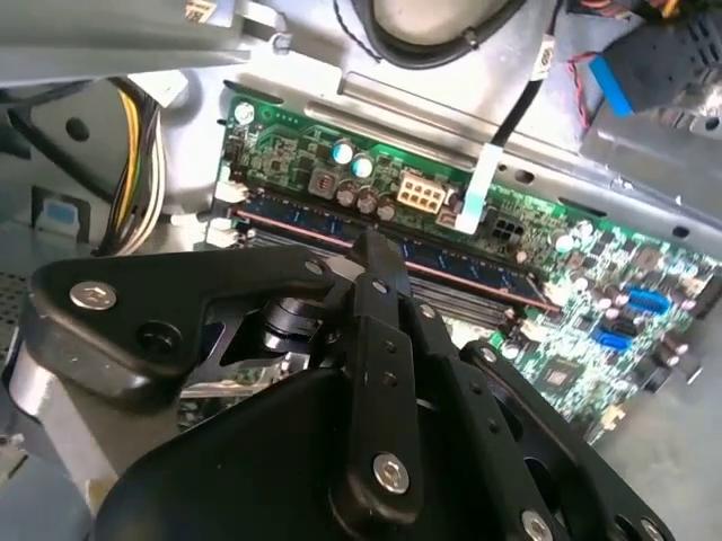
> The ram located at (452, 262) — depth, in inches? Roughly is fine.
7in
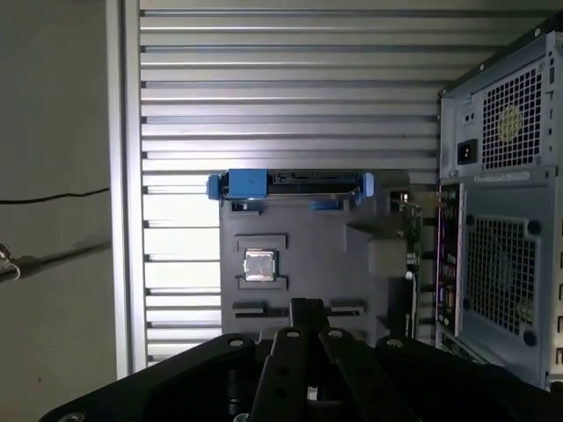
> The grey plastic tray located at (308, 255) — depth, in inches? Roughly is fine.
16in
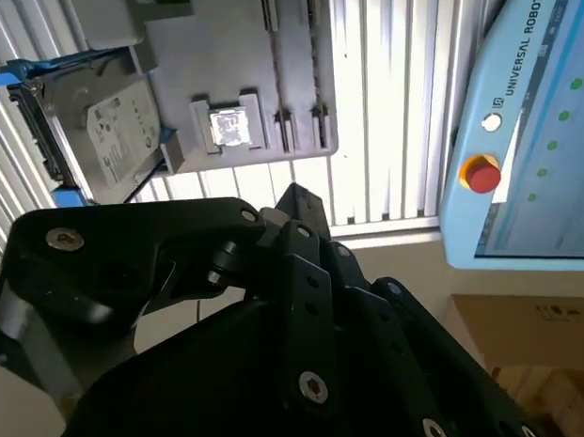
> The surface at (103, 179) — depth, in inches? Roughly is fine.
10in
